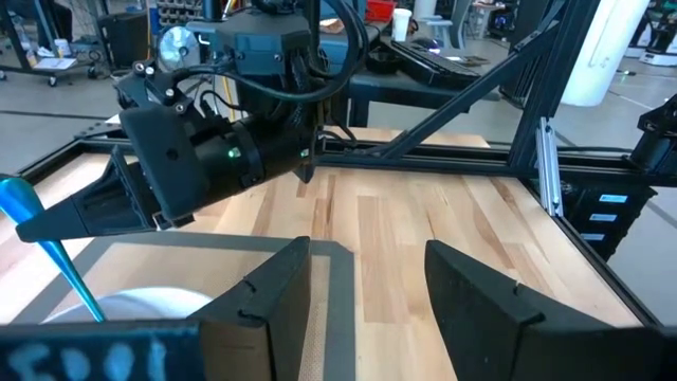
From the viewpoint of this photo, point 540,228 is 18in away.
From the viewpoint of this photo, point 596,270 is 16in away.
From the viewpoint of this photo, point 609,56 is 127in away.
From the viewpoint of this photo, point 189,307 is 9in away.
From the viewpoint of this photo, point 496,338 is 3in away.
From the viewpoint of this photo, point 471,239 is 17in away.
